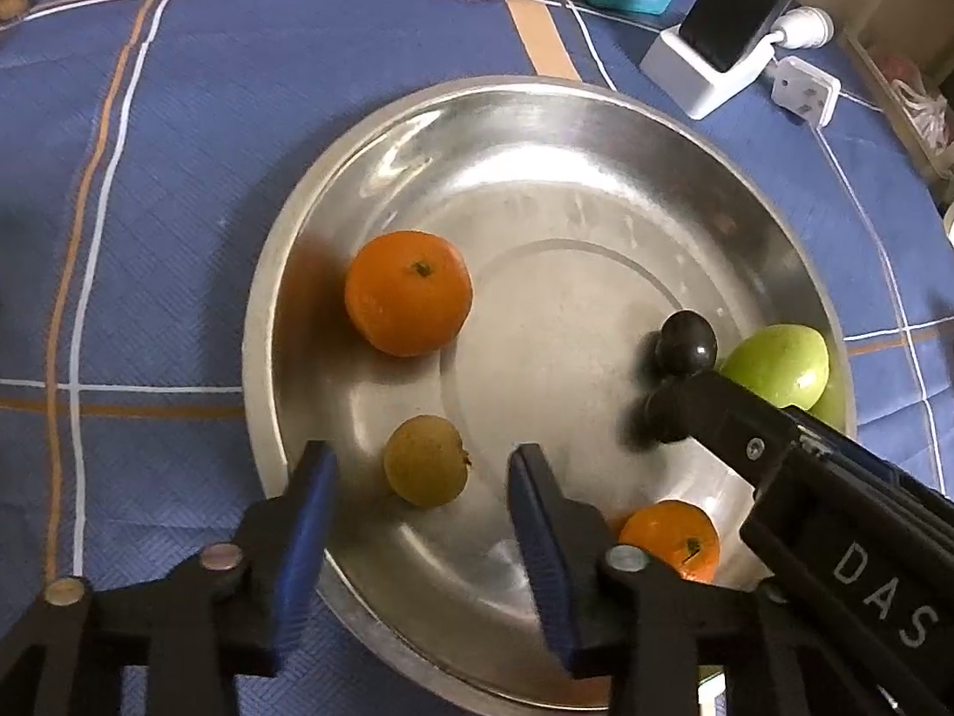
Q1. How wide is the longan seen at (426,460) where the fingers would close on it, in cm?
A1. I'd say 2.4 centimeters.

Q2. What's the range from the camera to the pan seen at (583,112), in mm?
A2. Approximately 205 millimeters.

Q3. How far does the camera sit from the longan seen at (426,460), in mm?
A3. About 146 millimeters from the camera.

